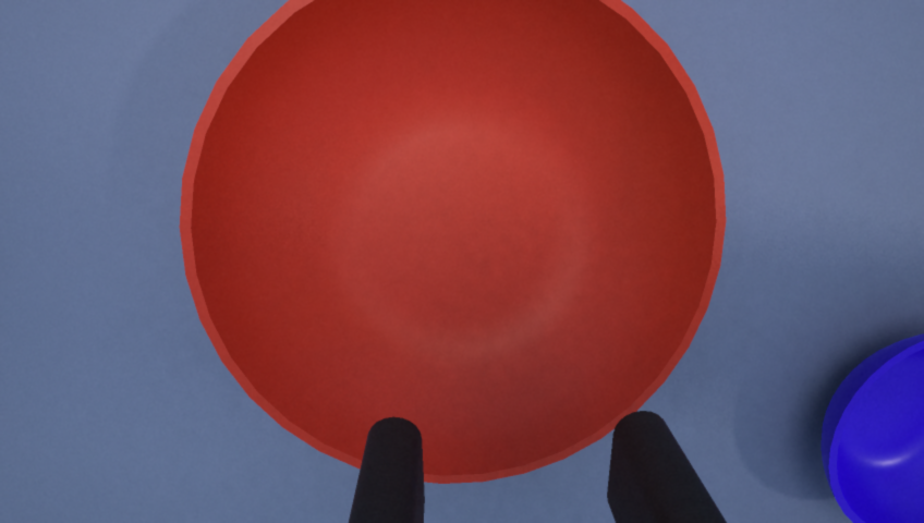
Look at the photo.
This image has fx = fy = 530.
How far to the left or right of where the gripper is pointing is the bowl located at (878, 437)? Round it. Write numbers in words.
Right: sixteen centimetres.
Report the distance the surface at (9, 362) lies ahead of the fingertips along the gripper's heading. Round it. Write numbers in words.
Nine centimetres.
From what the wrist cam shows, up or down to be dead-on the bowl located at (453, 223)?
Up.
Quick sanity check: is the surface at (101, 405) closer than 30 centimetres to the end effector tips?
Yes.
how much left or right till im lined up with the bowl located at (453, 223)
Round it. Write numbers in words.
Left: one centimetre.
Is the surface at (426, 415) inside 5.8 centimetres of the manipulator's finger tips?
No.
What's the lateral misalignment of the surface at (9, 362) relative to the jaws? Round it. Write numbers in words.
Left: seventeen centimetres.
